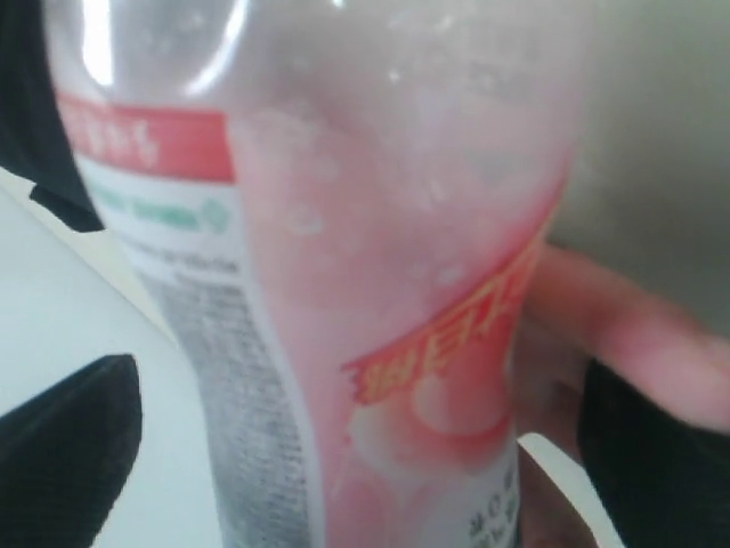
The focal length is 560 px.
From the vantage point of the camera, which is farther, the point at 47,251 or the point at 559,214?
the point at 47,251

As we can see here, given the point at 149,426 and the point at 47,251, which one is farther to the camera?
the point at 47,251

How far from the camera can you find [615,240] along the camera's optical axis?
0.140m

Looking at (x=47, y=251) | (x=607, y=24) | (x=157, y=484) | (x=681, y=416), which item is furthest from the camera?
(x=47, y=251)

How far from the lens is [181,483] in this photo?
0.407 meters

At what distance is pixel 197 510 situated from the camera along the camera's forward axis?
0.400 meters

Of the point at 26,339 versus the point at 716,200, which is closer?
the point at 716,200

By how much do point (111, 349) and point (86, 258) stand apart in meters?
0.083

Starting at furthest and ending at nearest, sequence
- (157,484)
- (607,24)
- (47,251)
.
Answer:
(47,251) → (157,484) → (607,24)

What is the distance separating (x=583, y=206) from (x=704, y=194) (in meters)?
0.027

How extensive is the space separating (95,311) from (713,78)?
460 millimetres

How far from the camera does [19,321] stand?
17.15 inches

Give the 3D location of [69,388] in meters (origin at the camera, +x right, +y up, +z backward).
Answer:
(-0.051, -0.024, -0.098)

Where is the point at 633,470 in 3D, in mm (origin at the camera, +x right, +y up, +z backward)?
(48, -39, -100)

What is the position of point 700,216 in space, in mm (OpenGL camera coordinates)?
(73, 7, -123)

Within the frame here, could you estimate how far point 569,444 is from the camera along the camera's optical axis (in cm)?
13.3

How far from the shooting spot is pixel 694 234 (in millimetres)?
126

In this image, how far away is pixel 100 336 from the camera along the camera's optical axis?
17.67 inches

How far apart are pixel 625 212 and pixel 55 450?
4.93 inches

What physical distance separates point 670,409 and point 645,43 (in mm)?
68

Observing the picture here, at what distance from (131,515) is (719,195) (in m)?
0.404

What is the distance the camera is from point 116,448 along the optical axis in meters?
0.108

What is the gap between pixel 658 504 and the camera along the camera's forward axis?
0.303 ft
